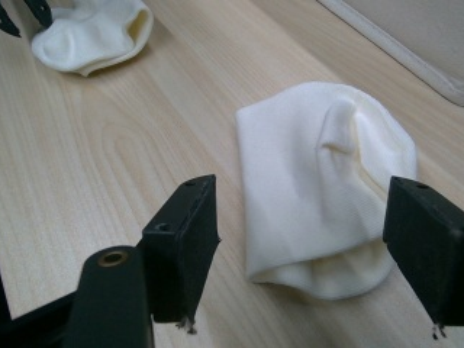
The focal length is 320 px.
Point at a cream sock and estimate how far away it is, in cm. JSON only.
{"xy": [318, 210], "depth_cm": 12.3}
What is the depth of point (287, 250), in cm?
12.0
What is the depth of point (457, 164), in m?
0.156
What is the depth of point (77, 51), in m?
0.194
